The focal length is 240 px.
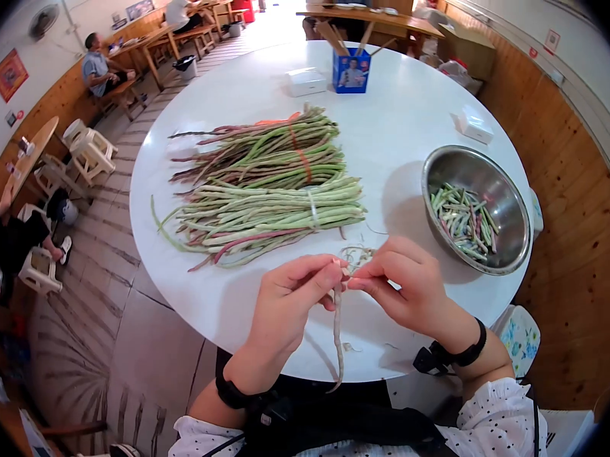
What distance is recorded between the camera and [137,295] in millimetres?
1092

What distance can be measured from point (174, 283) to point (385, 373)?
0.40 metres

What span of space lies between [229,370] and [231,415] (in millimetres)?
78

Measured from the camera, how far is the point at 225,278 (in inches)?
14.80

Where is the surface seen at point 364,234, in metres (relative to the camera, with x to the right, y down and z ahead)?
(0.107, 0.011, 0.410)

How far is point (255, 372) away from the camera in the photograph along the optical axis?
0.701 feet

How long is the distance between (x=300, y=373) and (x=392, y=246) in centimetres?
25.1

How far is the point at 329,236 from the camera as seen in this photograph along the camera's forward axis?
1.342 ft

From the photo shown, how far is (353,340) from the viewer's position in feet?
1.07

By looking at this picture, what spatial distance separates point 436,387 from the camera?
2.662 ft

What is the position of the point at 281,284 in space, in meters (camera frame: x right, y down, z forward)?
(-0.024, 0.059, 0.241)

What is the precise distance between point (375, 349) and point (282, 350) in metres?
0.18

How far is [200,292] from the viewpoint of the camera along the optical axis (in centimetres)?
36.5

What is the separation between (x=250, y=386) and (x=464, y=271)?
1.348 feet

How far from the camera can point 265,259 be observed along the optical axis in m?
0.39

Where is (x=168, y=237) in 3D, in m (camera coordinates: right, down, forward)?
(-0.275, 0.020, 0.416)

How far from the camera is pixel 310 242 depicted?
40.6cm
